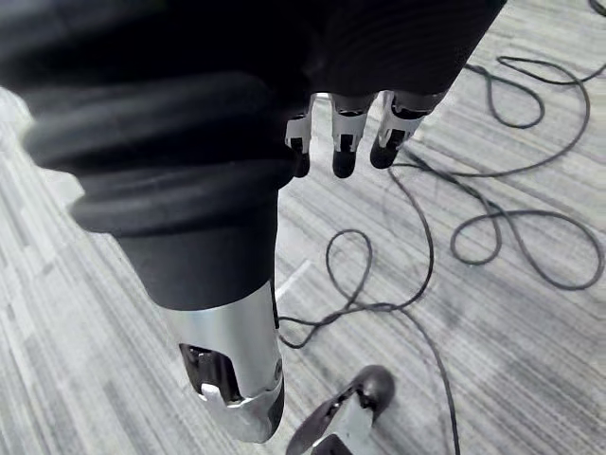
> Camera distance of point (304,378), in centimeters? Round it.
Measured from the camera, point (304,378) is 51cm away.
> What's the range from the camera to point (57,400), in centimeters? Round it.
Point (57,400) sits 66cm from the camera.
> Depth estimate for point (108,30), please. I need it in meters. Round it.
From where the picture was taken, point (108,30) is about 0.04m away.
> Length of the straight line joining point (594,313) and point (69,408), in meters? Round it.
Straight-line distance, point (594,313) to point (69,408): 1.02m.
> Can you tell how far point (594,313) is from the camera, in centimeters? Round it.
Relative to the camera, point (594,313) sits at a depth of 43cm.
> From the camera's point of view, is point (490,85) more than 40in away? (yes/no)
no
